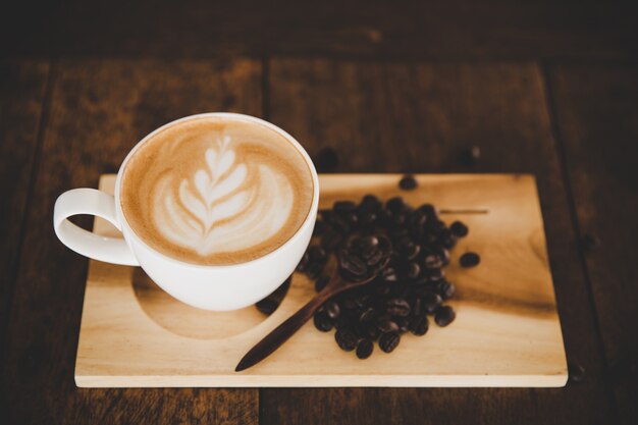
the cup rim span across: 10.6 cm
length of the wooden serving board: 27.2 cm
required jaw opening for the white coffee cup: 9.6 cm
